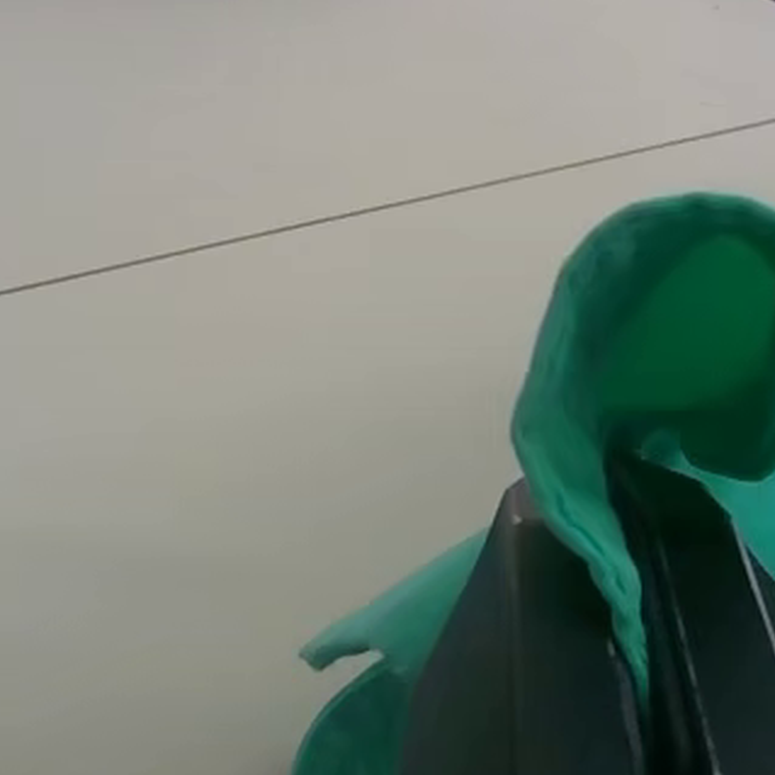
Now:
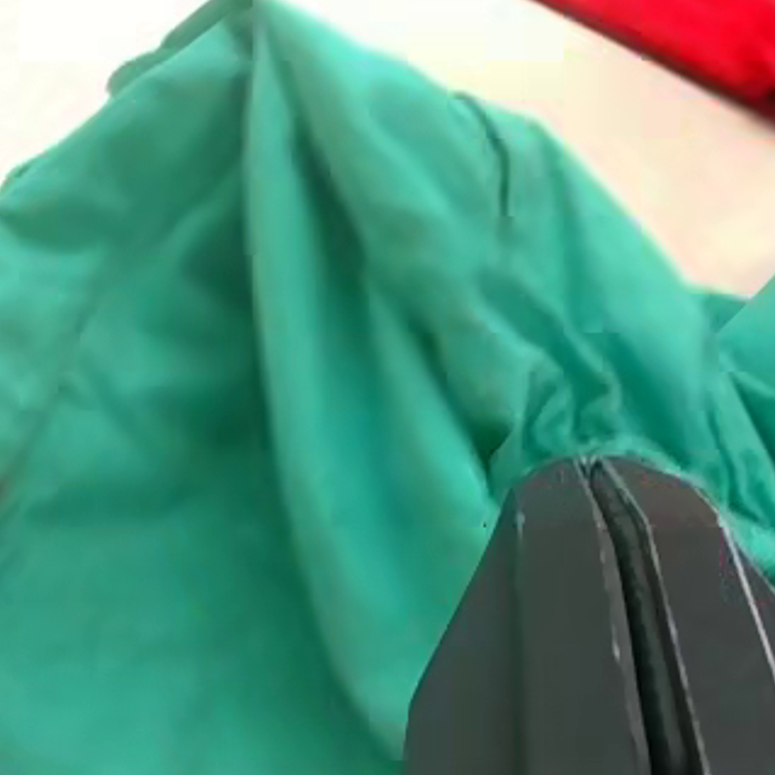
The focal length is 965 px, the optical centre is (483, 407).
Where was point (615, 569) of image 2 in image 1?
on the gripper
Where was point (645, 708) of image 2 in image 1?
on the gripper
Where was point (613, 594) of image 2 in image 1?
on the gripper
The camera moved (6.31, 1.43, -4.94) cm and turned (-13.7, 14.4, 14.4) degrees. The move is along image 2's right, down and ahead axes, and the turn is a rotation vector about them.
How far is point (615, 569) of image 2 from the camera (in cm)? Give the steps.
Same point in image 1: it moves with the camera, so can't triangulate
Estimated depth ≈ 7.1 cm
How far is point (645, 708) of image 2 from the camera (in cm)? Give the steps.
Same point in image 1: it moves with the camera, so can't triangulate
Estimated depth ≈ 6.2 cm
